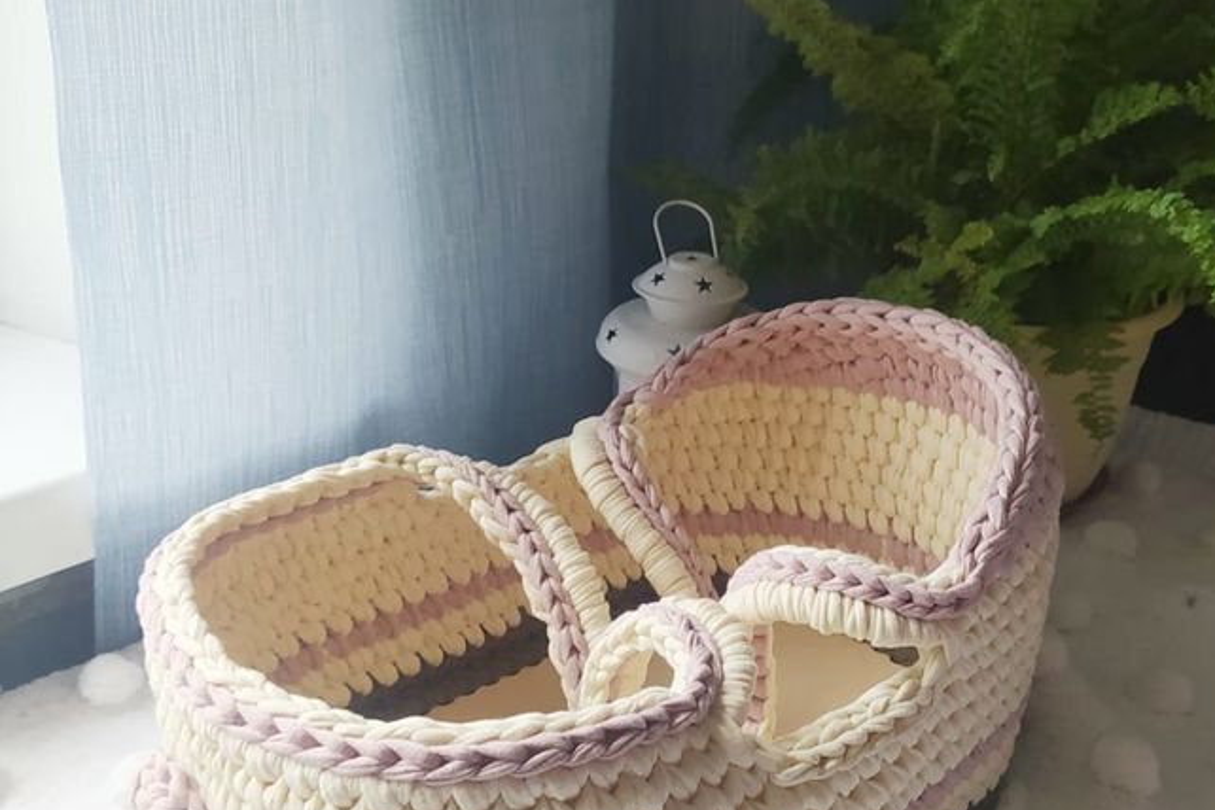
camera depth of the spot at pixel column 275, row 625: 79 centimeters
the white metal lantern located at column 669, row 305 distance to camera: 92 centimeters
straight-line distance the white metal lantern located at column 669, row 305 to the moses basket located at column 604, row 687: 20 centimeters
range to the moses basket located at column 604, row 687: 78 centimeters
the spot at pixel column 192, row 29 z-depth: 78 centimeters
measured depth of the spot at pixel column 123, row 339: 81 centimeters
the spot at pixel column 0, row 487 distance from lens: 84 centimeters
